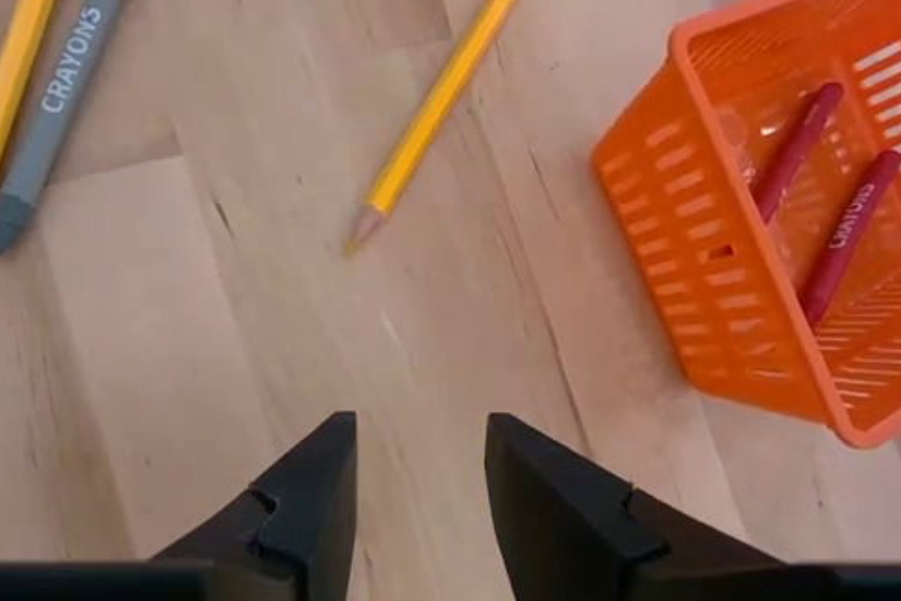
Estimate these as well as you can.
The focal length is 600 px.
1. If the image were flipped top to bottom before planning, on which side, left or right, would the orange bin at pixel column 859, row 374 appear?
Right.
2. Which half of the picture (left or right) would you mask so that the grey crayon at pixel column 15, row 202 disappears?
Left.
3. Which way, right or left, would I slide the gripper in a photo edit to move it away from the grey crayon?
Right.
